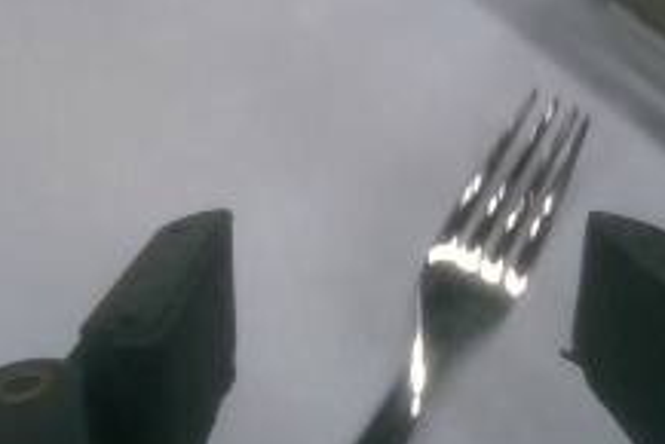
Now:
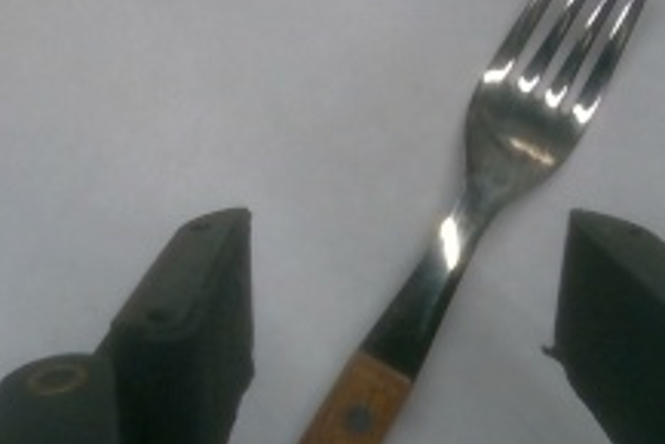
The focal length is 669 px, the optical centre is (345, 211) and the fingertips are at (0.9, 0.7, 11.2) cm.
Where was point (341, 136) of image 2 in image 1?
[315, 294]
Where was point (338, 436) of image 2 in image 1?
out of view
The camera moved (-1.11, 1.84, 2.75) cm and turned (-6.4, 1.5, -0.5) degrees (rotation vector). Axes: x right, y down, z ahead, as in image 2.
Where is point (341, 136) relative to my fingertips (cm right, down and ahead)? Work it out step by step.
In image 1: (315, 294)
Lens distortion: small
Without the rotation = (315, 294) rotated by (6.4, -1.5, 0.5) degrees = (297, 219)
Parallax in y = 219 − 136 = 83 px
Pixels from centre = 219 − 211 = 8 px
Depth = (focal length × move down − pixels from centre × move ahead) ÷ parallax = (669 × 1.84 − 8 × 2.75) ÷ 83 = (1230.96 − 22) ÷ 83 = 1208.96 ÷ 83 = 14.6 cm
Right of the camera = (x − centre x) × depth ÷ focal length = (341 − 345) × 14.6 ÷ 669 = -0.1 cm
Down from the camera = (y − centre y) × depth ÷ focal length = (136 − 211) × 14.6 ÷ 669 = -1.6 cm
Offset = (right, down, depth) − fingertips = (-0.1, -1.6, 14.6) − (0.9, 0.7, 11.2) = (-1.0, -2.3, 3.4) cm
Between the fingers? no
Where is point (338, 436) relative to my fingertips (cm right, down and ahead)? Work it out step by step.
In image 1: out of view, so can't triangulate
Depth by eye ≈ 12.7 cm
Right of the camera = (x − centre x) × depth ÷ focal length = (338 − 345) × 12.7 ÷ 669 = -0.1 cm
Down from the camera = (y − centre y) × depth ÷ focal length = (436 − 211) × 12.7 ÷ 669 = 4.3 cm
Offset = (right, down, depth) − fingertips = (-0.1, 4.3, 12.7) − (0.9, 0.7, 11.2) = (-1.0, 3.6, 1.5) cm
Between the fingers? no
